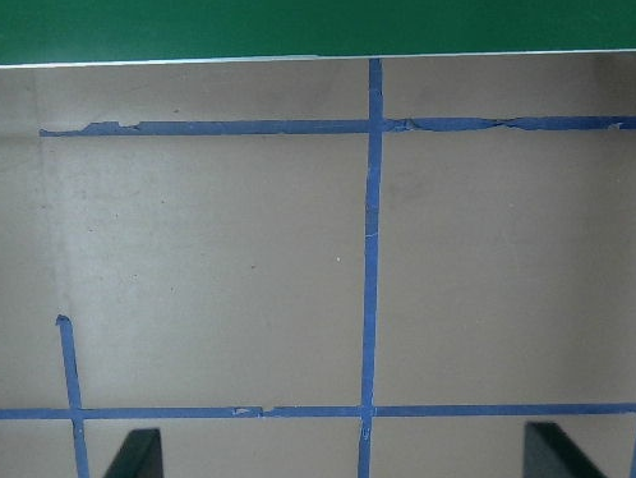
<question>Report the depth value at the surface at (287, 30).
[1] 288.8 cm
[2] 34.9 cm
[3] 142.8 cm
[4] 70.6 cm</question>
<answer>2</answer>
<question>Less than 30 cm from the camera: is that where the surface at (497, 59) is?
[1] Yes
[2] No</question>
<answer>2</answer>
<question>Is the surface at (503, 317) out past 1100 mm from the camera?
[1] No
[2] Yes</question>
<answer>1</answer>
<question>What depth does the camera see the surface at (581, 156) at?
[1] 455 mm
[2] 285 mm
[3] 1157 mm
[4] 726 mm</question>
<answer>1</answer>
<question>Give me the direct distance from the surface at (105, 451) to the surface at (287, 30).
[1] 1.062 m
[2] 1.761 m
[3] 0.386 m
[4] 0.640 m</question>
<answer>3</answer>
